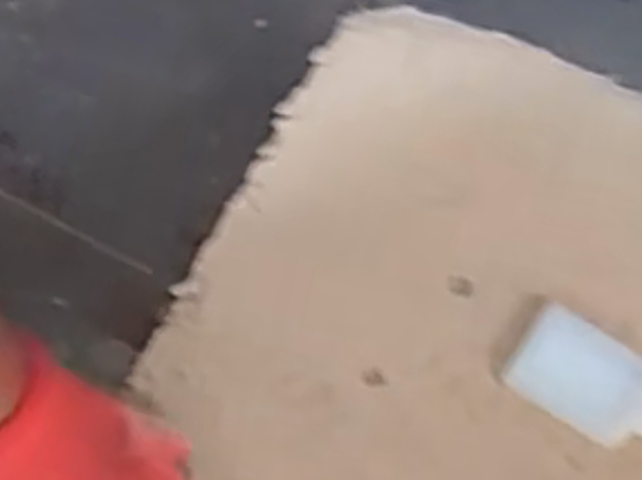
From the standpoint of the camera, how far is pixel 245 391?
22.74 inches

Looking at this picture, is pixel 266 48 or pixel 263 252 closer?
pixel 263 252

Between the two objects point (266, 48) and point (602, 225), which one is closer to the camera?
point (602, 225)

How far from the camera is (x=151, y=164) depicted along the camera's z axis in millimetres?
1431

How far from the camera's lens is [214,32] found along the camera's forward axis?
4.928 ft

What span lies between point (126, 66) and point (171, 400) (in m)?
0.97

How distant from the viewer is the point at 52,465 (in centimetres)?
45.7

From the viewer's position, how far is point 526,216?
605 mm

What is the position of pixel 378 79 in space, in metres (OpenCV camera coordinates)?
(0.029, -0.081, 0.632)

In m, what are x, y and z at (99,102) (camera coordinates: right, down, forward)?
(-0.260, -0.162, 1.463)

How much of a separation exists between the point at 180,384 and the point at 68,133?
917mm

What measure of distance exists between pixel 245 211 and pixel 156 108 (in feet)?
2.92

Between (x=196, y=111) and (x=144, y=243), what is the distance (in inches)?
6.93

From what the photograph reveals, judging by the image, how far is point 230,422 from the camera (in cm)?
57.2

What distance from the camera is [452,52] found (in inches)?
25.07

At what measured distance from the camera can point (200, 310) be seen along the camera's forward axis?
0.59 metres

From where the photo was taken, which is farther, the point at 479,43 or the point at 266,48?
the point at 266,48

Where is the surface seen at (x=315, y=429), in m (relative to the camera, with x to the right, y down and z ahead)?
(-0.003, 0.087, 0.573)

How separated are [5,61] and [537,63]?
0.98 m

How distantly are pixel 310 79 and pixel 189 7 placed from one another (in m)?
0.92

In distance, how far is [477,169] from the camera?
0.61 meters
